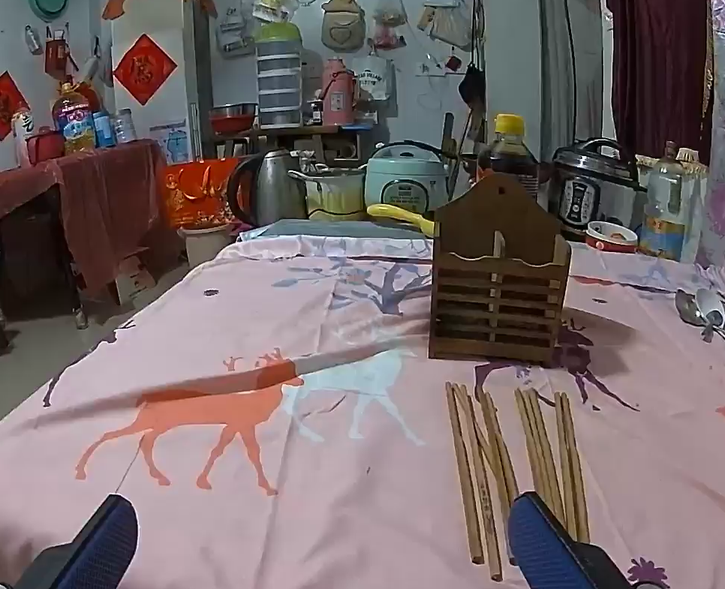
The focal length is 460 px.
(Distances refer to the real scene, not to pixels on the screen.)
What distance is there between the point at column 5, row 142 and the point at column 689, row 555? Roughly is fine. Approximately 3.15 m.
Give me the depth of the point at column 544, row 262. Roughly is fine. I'd estimate 0.51 m.
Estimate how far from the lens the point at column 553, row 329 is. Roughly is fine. About 0.48 m.
